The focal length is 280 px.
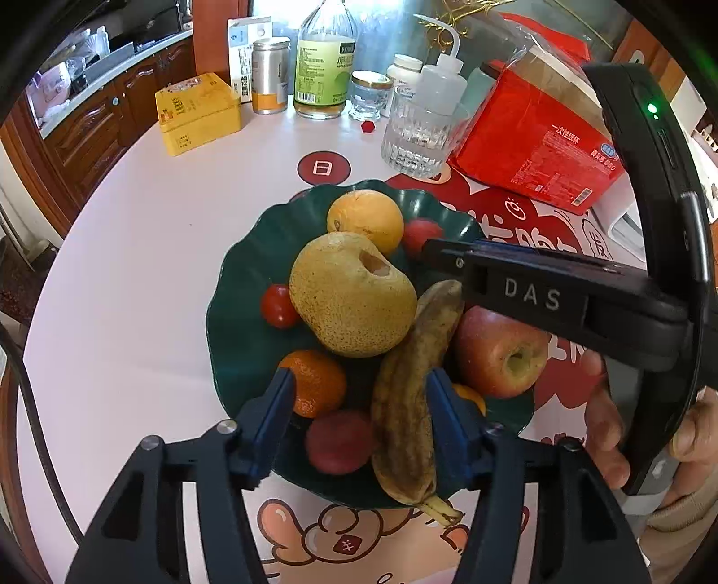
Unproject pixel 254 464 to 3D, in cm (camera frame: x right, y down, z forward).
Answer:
(-2.9, 4.6, 6.6)

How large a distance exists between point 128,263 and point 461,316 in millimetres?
278

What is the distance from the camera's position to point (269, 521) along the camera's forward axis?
12.8cm

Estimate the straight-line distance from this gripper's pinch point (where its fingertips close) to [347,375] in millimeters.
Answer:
38

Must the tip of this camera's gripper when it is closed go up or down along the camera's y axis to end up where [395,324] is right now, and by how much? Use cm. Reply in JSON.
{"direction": "up", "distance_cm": 2.5}

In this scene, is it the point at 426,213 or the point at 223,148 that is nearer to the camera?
the point at 426,213

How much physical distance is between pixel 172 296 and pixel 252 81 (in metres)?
0.303

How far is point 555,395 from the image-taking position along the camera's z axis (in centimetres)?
19.8

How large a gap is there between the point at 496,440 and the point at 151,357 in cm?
21.1

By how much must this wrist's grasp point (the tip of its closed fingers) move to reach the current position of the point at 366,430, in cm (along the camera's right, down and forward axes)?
(0.5, 3.1, 0.4)

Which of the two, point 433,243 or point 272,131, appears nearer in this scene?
point 433,243

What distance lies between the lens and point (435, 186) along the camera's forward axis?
281 mm

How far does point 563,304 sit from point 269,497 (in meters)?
0.181

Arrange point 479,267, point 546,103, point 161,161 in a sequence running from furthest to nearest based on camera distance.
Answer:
point 161,161 → point 546,103 → point 479,267

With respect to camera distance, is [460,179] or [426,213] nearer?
[426,213]

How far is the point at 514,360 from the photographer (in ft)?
0.473

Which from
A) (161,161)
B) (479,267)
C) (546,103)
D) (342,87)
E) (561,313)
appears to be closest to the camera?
(561,313)

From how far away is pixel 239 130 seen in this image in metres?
0.276

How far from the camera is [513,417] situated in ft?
0.526

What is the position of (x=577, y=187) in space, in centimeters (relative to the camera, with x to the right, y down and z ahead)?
(31.9, -17.0, 27.7)

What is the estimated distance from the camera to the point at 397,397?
139 mm

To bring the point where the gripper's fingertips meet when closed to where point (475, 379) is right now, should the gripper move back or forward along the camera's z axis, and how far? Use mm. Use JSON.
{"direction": "forward", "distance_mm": 20}

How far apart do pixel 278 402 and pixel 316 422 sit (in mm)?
49

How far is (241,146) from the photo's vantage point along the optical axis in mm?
264

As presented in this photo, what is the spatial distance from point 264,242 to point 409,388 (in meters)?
0.138

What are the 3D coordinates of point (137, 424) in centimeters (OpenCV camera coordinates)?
(-15.5, 8.4, 13.5)

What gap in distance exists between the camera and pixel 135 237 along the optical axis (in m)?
0.193
